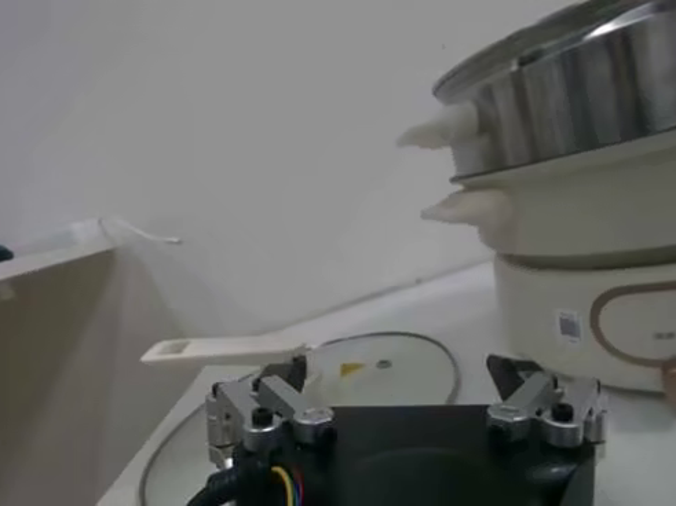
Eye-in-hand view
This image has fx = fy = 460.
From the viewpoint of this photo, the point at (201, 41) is 68.4 centimetres away.
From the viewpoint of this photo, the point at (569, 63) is 22.7 centimetres away.
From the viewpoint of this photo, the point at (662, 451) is 21.7 centimetres away.
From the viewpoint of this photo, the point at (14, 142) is 73.5 centimetres away.
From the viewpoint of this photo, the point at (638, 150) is 21.1 centimetres away.
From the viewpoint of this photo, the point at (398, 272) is 71.0 centimetres away.
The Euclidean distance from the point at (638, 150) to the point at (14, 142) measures 83.9 centimetres.
